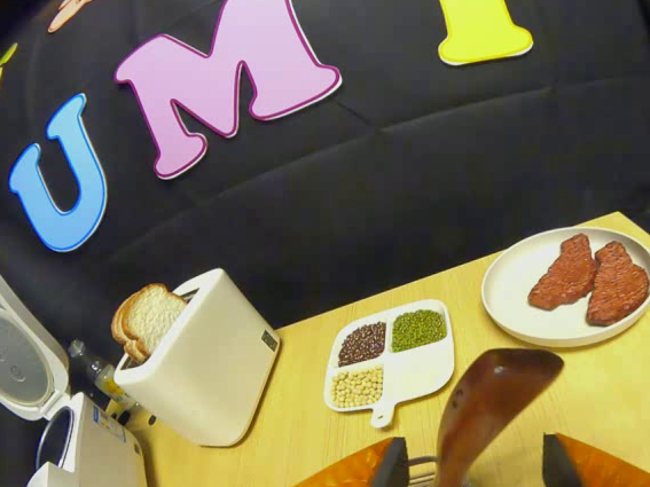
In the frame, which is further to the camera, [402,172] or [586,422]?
[402,172]

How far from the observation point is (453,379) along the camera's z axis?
312 millimetres

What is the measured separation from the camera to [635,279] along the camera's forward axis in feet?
0.85

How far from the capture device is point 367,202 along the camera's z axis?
596 millimetres

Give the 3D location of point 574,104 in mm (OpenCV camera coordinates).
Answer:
(383, -282, 476)

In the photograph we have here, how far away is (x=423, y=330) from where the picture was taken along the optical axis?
0.39 m

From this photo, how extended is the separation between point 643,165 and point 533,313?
483 mm

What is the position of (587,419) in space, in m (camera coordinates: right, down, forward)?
(0.185, 0.152, 0.194)

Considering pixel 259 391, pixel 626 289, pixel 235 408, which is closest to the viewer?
pixel 626 289

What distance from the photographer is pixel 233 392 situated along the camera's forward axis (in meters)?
0.42

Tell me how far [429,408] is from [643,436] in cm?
19.2

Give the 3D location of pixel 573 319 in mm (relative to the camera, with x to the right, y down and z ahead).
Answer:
(231, 80, 285)

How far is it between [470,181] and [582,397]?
1.416 ft

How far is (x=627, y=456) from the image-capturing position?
0.15 m

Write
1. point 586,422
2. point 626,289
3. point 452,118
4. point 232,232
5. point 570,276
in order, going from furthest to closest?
point 232,232 > point 452,118 > point 570,276 > point 626,289 > point 586,422

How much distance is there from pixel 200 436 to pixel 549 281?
47.4 cm

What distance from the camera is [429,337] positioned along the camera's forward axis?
377 millimetres

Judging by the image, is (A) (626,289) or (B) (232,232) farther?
(B) (232,232)

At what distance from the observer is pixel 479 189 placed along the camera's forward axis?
563mm

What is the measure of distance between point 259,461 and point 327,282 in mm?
380

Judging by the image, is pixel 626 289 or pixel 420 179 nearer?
pixel 626 289

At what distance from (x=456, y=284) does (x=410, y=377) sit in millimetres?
172

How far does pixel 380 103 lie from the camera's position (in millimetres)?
529
